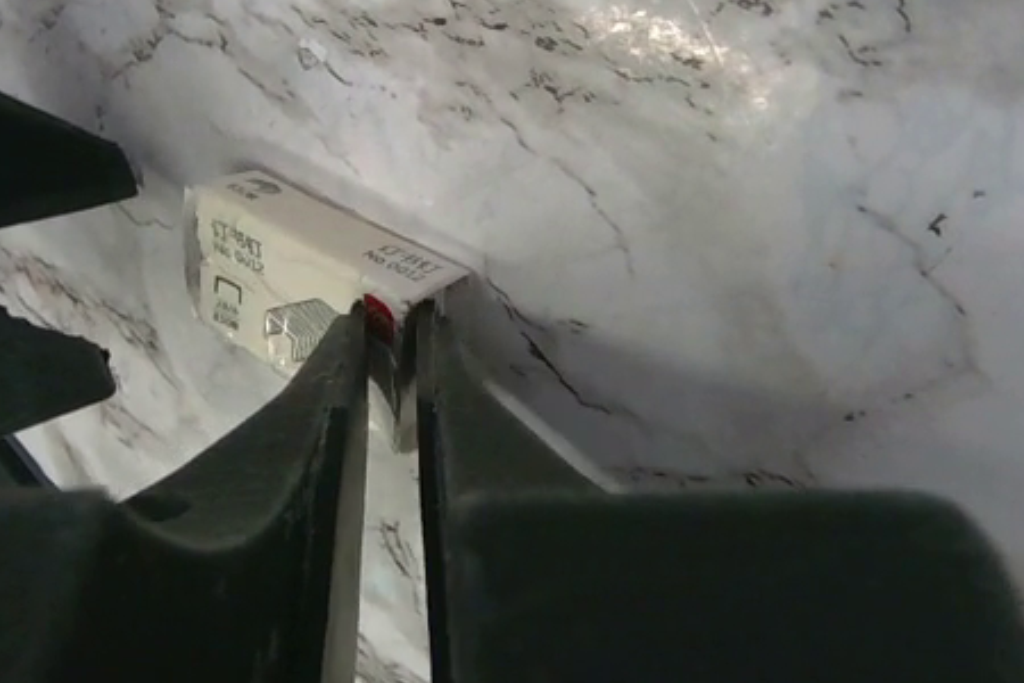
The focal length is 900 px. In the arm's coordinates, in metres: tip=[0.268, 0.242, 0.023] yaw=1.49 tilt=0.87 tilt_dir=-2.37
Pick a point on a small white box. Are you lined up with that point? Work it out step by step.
Small white box: at (287, 262)
Spot straight below the gripper: (437, 314)
Gap right in the picture ~ -0.022 m
Gap up in the picture ~ 0.008 m
Picture right, in the arm's axes = (cos(yaw), sin(yaw)) = (cos(1.49), sin(1.49)) = (0.081, 0.997)
Picture up, in the arm's axes = (-sin(yaw), cos(yaw)) = (-0.997, 0.081)
Move = gap right * picture right + gap up * picture up = -0.022 * (0.081, 0.997) + 0.008 * (-0.997, 0.081) = (-0.010, -0.021) m
New position = tip + move = (0.268, 0.242) + (-0.010, -0.021) = (0.258, 0.221) m
Distance to move = sqrt((-0.010)**2 + (-0.021)**2) = 0.023 m
Lined up (within 0.02 m)? 0.023 >= 0.02, so no
